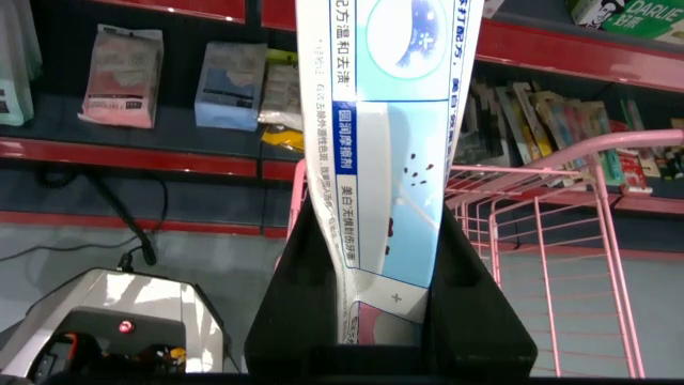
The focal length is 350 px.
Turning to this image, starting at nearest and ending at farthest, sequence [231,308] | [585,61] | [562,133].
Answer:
[585,61] < [562,133] < [231,308]

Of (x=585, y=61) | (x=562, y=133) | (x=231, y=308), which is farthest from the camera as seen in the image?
(x=231, y=308)

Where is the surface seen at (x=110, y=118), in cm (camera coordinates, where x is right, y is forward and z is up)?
(-40.7, 60.2, 12.6)

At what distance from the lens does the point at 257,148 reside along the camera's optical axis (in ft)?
2.180

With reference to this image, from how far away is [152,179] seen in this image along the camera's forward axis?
1.020 meters

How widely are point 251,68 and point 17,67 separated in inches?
16.00

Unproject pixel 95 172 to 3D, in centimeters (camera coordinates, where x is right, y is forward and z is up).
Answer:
(-70.4, 97.9, 5.1)

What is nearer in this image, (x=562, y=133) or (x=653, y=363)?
(x=562, y=133)

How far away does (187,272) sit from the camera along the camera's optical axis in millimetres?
1065

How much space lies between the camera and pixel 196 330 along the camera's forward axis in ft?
2.787

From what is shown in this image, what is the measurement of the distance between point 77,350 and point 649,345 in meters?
1.878

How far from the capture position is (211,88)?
0.637 meters

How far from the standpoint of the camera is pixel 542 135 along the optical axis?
0.758 meters

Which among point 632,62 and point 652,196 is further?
point 652,196

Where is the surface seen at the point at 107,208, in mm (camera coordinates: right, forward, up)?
(-665, 970, -48)

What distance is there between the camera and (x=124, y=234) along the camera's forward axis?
1.037m

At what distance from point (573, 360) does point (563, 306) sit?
0.622 feet

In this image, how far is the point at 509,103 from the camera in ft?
2.509

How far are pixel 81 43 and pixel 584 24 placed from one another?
82.6cm

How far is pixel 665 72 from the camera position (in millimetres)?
392

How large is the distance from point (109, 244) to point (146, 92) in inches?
24.59

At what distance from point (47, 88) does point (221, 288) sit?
0.677 m
